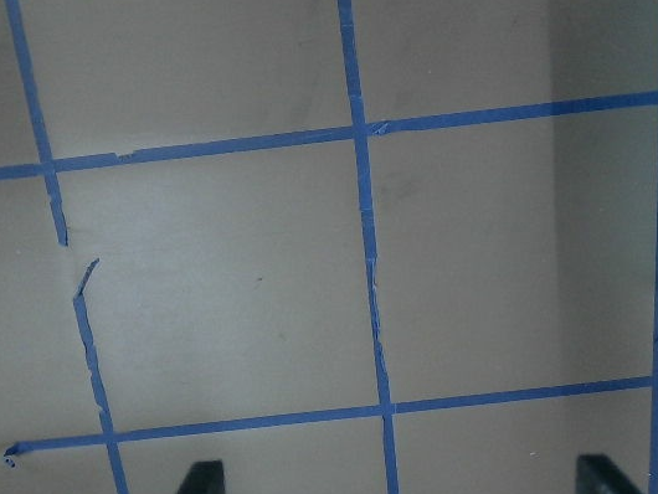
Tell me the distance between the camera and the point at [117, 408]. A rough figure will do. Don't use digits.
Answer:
fifty-one centimetres
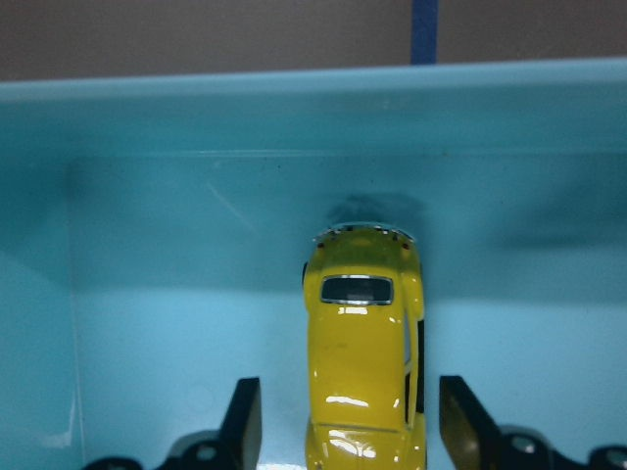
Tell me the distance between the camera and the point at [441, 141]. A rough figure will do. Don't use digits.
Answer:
seventeen centimetres
